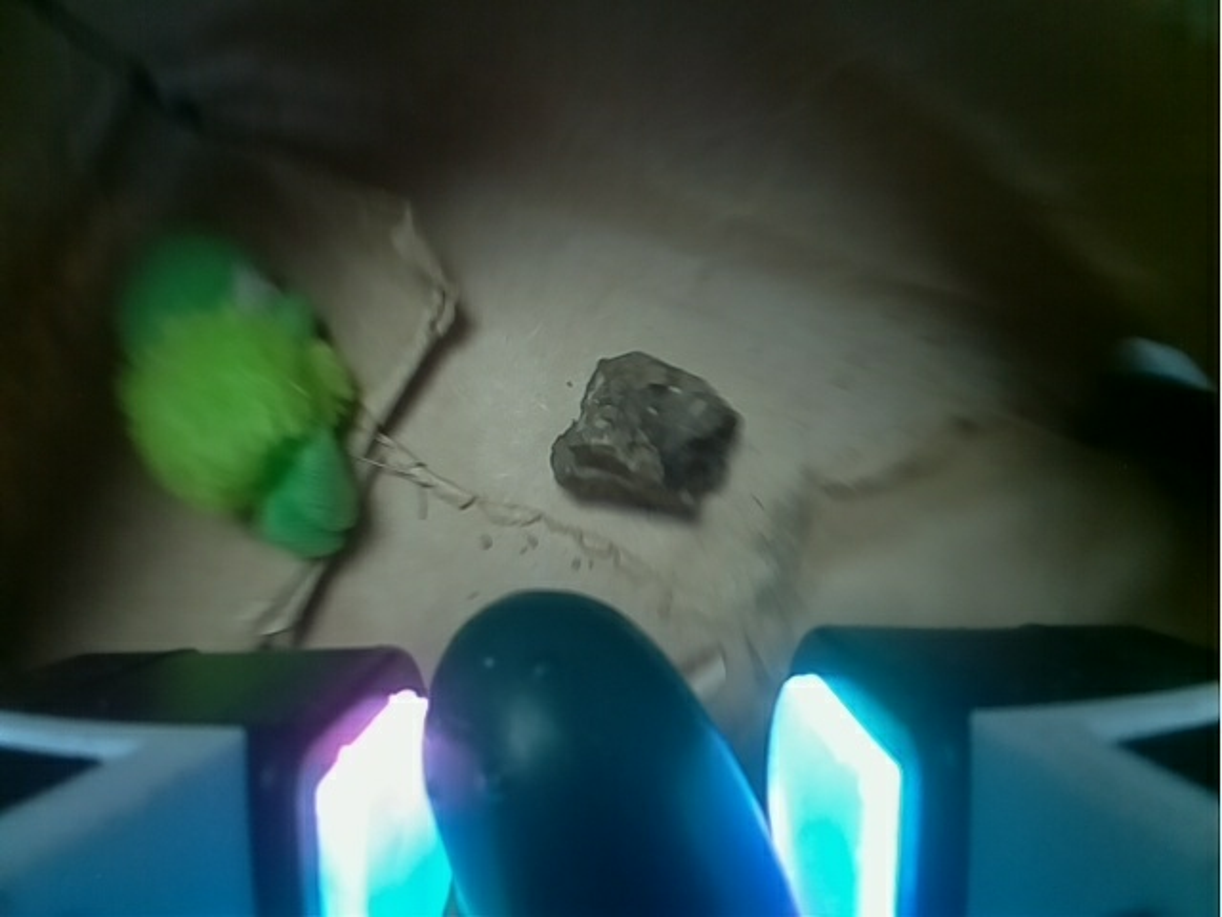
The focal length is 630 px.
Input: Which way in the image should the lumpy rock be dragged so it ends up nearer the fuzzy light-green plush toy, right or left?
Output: left
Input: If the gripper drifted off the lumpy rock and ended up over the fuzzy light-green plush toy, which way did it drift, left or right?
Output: left
